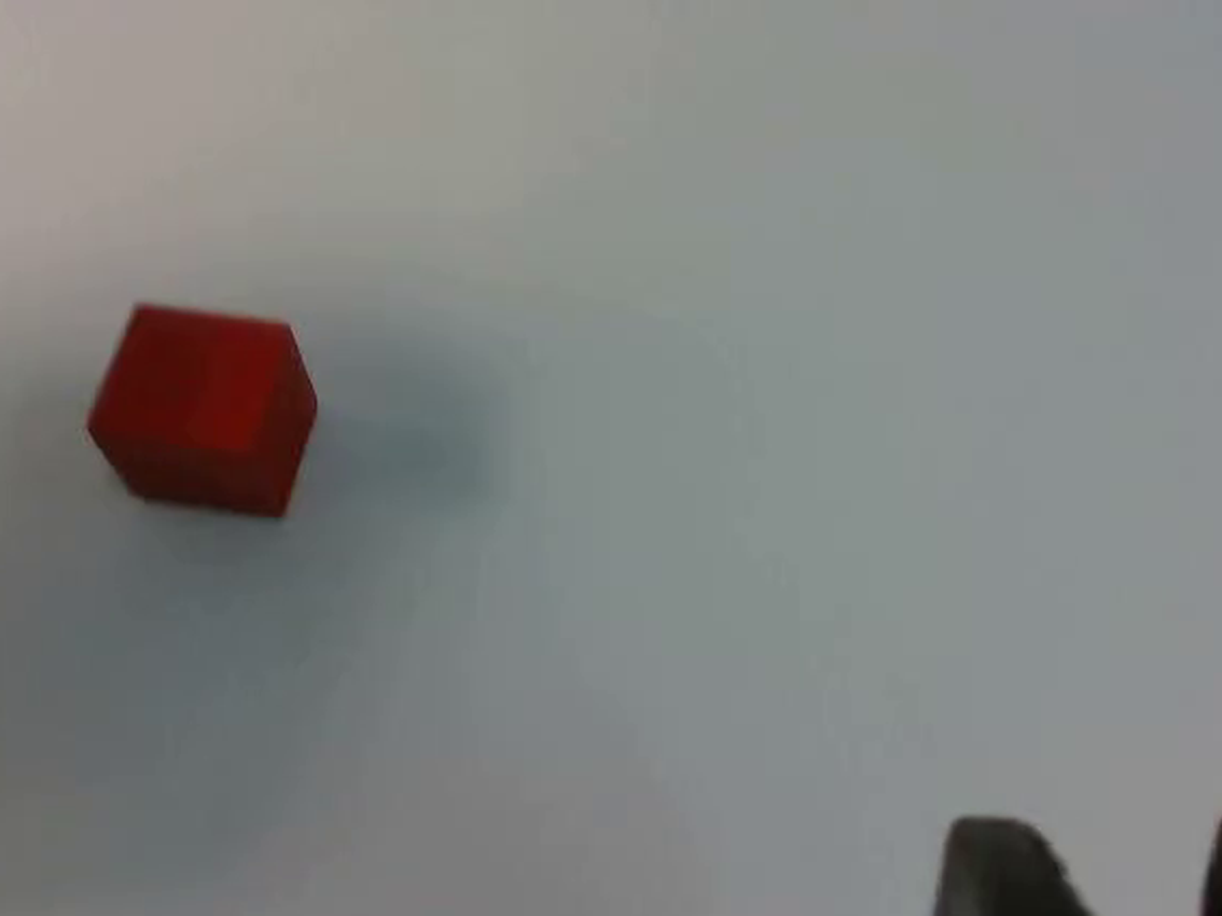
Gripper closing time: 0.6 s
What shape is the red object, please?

The red object is shaped like a cube.

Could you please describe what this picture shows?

A red cube sits on the left of a plain, pale grey surface, with dark gripper-like parts partly visible at the lower right edge.

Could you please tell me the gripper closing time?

The gripper closing time is 0.6 s.

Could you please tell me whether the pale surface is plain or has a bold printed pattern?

The pale surface looks plain, with no bold printed pattern.

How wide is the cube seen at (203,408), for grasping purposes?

About 2.6 inches.

